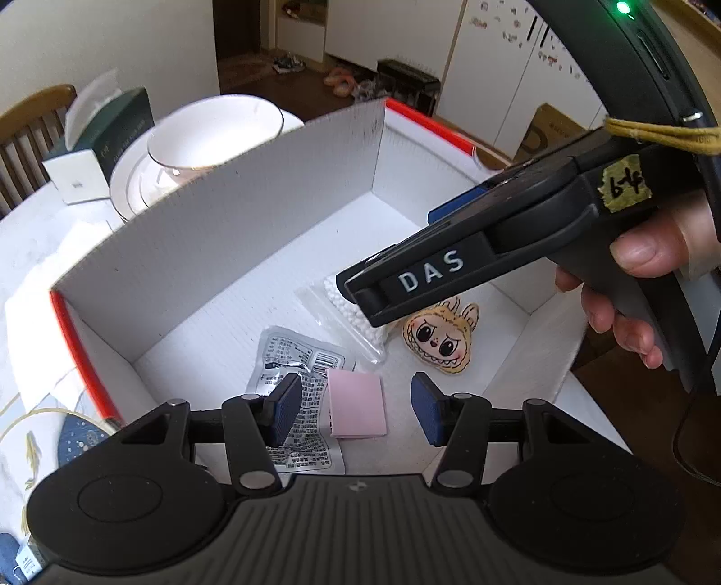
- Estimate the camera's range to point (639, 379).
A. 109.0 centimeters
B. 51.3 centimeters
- A
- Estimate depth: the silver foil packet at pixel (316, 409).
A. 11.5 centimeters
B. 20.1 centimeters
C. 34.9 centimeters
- B
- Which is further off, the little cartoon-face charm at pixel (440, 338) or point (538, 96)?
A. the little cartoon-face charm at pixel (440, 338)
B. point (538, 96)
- B
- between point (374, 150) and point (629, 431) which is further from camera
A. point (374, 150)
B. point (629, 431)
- B
